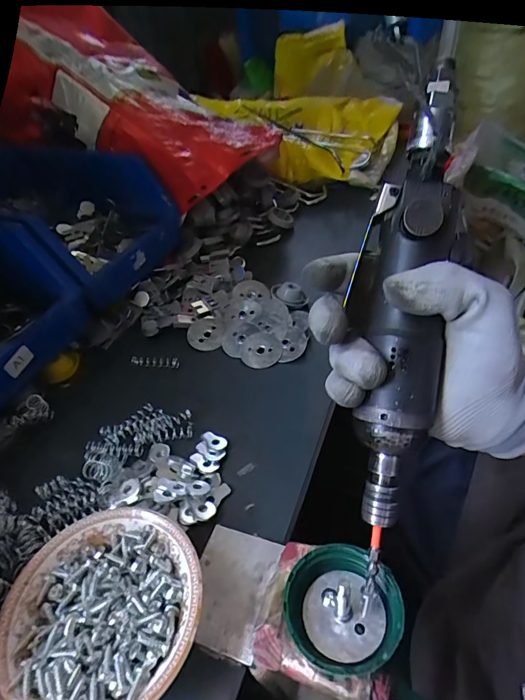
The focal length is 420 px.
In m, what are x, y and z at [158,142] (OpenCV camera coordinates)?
(-0.137, -0.275, 0.558)

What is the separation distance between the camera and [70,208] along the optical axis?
646 mm

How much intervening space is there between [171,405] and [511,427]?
308 millimetres

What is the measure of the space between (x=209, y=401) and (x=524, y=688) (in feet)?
1.108

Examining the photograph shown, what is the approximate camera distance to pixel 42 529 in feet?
1.086

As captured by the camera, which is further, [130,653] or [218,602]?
[218,602]

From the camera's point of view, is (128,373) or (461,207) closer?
(128,373)

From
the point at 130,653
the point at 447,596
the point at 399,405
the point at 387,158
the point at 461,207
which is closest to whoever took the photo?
the point at 399,405

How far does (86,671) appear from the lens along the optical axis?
23.6 centimetres

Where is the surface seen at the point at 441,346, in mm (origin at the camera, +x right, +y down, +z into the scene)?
(91, -2, 215)

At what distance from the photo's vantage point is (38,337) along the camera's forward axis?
16.96 inches

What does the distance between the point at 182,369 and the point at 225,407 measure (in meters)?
0.078

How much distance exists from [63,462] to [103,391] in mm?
83

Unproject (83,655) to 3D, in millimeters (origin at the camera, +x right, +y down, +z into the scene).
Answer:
(-102, 174, 240)

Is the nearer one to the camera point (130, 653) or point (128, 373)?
point (130, 653)

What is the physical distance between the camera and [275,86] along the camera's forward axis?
1.944 metres

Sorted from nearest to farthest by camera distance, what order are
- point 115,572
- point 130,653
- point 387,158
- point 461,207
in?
point 130,653
point 115,572
point 387,158
point 461,207

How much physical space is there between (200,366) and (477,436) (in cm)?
30.5

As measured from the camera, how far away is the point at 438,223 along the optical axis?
201 mm

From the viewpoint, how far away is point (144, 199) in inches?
23.05

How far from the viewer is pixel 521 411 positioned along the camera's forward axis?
0.730 feet

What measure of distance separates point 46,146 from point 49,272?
0.293 m

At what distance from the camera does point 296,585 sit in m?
0.244
